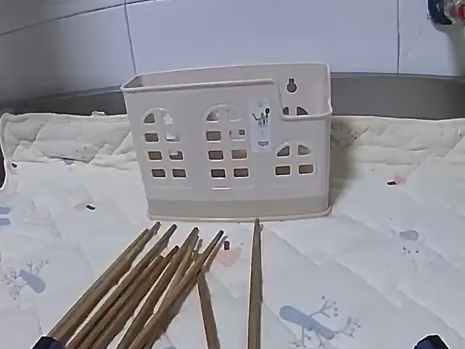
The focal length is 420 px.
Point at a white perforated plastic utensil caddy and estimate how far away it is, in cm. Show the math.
Pixel: (230, 143)
Edges: (135, 146), (329, 140)
Size in the image = √((329 − 135)² + (146 − 140)²) = 194 px
Real size ≈ 18.5 cm
Depth = focal length × real size / size in the image = 420 × 18.5 / 194 = 40.1 cm
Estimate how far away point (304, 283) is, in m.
0.335
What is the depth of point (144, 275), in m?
0.361
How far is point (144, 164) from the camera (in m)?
0.413
